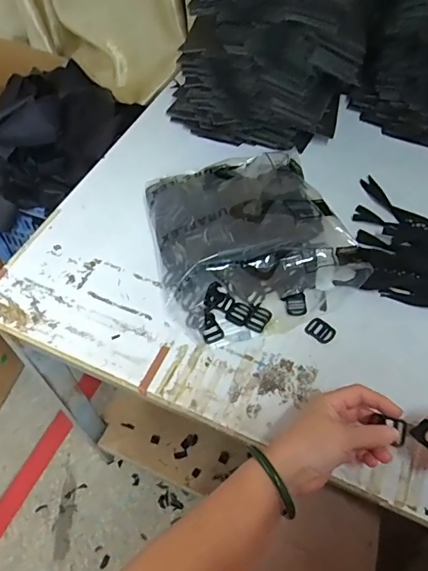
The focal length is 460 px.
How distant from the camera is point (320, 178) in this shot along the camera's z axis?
1060 millimetres

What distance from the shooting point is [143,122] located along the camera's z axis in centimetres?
81.4

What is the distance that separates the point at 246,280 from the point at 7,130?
0.590 meters

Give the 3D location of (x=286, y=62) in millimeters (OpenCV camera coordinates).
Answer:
(105, -322, 664)

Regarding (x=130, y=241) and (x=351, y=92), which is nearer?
(x=130, y=241)

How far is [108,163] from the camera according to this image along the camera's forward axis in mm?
771

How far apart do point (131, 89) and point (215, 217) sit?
69.1 centimetres

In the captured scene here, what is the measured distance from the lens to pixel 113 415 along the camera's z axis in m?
1.074

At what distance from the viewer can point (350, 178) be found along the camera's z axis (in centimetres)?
100.7

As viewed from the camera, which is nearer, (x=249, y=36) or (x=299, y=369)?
(x=299, y=369)

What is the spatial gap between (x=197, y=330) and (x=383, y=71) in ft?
1.665

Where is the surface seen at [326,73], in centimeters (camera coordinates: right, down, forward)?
(16.6, -31.2, 67.6)

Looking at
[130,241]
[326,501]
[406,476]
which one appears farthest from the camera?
[130,241]

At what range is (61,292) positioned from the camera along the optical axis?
2.049ft

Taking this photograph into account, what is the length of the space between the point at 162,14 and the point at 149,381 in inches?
32.31

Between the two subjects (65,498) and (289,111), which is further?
(65,498)

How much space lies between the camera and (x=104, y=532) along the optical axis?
1110mm

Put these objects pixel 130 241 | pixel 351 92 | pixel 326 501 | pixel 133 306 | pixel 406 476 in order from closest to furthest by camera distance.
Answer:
pixel 406 476 < pixel 326 501 < pixel 133 306 < pixel 130 241 < pixel 351 92

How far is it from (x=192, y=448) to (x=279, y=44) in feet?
2.684

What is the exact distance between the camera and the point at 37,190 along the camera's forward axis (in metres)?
0.891

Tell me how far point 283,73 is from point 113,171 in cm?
31.0

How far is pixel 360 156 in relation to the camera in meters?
0.934

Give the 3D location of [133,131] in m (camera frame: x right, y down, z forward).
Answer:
(-0.142, -0.270, 0.806)
